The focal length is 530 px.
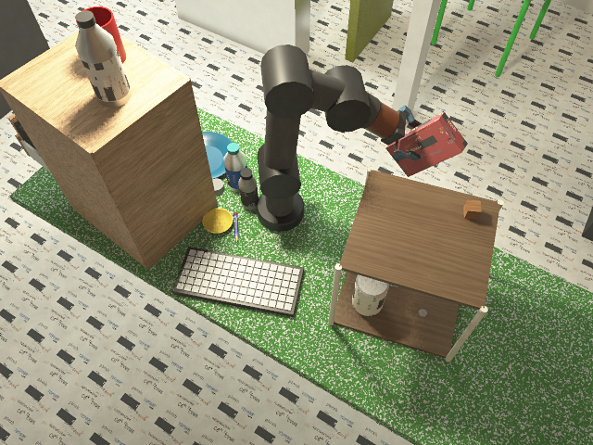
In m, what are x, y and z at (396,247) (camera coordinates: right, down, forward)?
(0.195, 0.048, 1.050)

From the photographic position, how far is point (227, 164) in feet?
4.525

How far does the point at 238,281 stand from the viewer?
4.266ft

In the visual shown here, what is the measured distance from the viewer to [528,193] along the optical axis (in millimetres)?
2311

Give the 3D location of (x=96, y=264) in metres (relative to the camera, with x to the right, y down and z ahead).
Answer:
(-0.792, 0.167, 2.122)

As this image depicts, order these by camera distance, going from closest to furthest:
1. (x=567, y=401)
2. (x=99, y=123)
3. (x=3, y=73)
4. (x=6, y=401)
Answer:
1. (x=99, y=123)
2. (x=567, y=401)
3. (x=6, y=401)
4. (x=3, y=73)

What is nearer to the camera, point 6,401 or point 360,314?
point 360,314

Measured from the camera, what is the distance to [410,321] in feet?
4.108

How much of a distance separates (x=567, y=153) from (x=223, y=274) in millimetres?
1857

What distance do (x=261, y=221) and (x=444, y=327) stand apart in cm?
52.1

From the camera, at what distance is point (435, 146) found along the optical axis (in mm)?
1221

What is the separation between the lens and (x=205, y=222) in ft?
4.586

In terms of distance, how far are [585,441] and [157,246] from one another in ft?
3.415

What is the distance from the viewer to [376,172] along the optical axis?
115.0cm

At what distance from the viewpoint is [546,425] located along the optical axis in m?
1.134

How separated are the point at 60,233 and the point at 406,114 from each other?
1598 millimetres

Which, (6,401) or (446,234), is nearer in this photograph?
(446,234)
